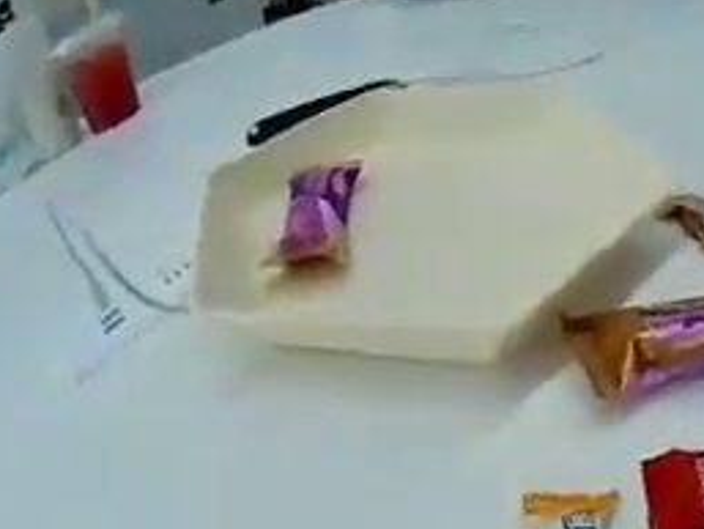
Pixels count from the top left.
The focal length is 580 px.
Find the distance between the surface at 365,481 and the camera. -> 17.1 centimeters
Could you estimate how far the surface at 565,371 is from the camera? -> 18.4 centimeters
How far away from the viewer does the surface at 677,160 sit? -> 28.5 centimeters
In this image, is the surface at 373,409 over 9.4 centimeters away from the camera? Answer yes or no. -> yes
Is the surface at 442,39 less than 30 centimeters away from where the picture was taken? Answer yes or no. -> no
